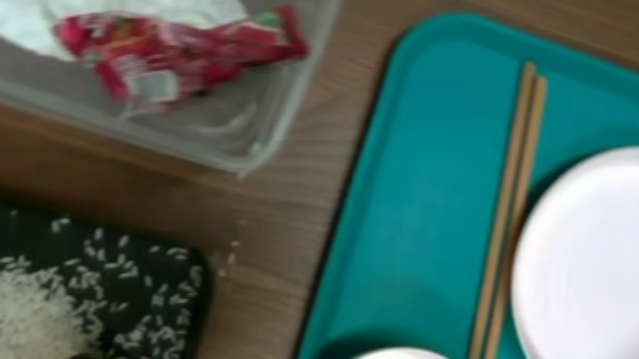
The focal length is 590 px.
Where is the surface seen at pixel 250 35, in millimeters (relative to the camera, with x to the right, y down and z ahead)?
(-33, -68, 283)

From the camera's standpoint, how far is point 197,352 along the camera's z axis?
371 mm

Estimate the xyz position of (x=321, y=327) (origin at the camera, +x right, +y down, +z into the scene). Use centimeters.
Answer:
(0.2, 9.3, 37.4)

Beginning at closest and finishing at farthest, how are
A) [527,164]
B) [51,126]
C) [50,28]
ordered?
[50,28] → [51,126] → [527,164]

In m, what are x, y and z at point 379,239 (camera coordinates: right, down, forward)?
(0.039, 0.039, 0.383)

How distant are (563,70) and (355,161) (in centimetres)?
15.7

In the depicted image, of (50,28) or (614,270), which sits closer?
(50,28)

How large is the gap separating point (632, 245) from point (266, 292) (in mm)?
251

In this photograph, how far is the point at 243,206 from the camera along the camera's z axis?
37.8cm

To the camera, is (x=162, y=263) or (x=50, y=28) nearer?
(x=50, y=28)

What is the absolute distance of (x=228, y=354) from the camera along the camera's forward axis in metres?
0.373

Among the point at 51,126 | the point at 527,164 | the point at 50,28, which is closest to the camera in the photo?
the point at 50,28

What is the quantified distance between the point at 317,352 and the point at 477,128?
0.591 ft

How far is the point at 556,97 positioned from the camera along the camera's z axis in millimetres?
400

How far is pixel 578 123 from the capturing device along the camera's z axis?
0.401 metres

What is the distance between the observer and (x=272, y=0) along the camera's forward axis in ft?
1.252

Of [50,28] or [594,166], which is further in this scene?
[594,166]

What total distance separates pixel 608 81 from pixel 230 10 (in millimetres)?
258

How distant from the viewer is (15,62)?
1.195ft

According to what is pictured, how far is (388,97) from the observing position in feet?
1.237

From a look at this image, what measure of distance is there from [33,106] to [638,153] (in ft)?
1.277

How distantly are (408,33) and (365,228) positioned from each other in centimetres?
12.9

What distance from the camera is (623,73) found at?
0.393m
